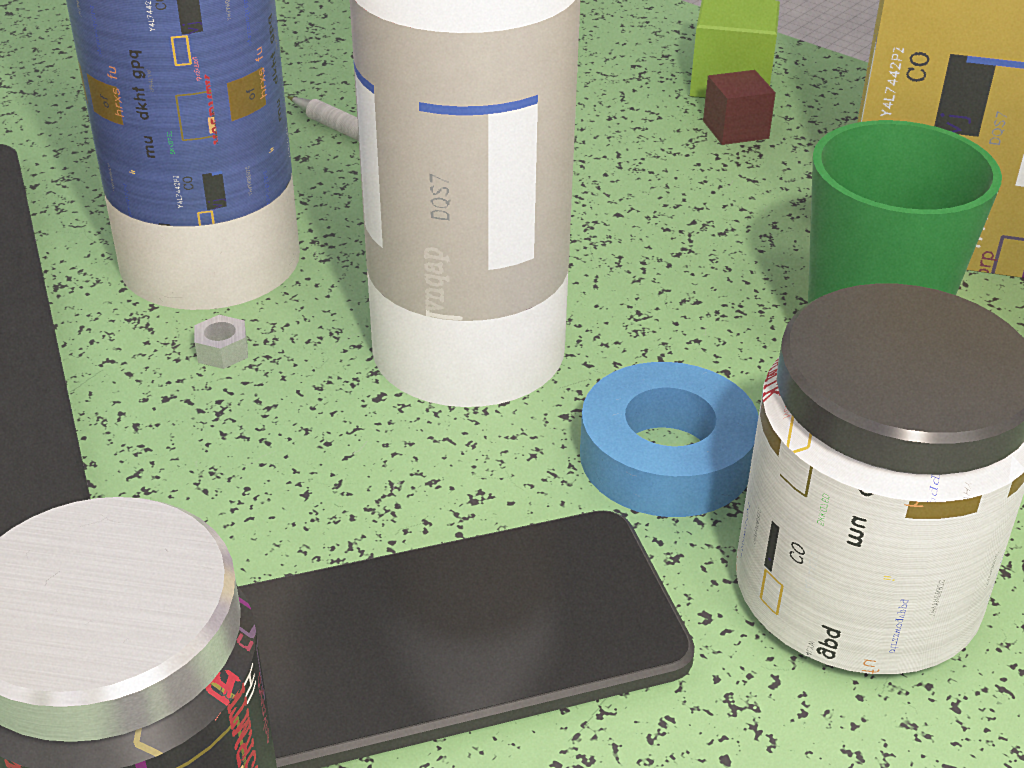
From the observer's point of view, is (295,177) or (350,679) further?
(295,177)

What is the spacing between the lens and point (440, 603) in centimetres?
44.2

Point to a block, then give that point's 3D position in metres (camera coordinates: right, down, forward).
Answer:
[734,40], at (0.110, -0.170, 0.700)

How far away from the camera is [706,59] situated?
70.9cm

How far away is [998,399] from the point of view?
1.256 ft

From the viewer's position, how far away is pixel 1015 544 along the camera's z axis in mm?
477

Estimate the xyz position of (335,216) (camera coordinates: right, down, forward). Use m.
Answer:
(-0.079, -0.075, 0.632)

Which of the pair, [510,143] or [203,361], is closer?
[510,143]

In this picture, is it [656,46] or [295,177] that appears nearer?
[295,177]

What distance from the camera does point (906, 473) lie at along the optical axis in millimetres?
382

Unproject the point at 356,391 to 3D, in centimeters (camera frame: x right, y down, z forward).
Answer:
(-5.9, 0.3, 53.6)

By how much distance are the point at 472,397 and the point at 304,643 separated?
0.432 feet

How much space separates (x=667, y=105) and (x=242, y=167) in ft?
0.845

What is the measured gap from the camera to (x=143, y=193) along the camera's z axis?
0.544 metres

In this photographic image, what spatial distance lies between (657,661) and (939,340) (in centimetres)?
12.6

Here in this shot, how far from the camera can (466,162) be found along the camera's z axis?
464 millimetres

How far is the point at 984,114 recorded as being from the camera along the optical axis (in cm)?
55.9

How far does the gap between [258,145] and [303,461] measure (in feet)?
0.422
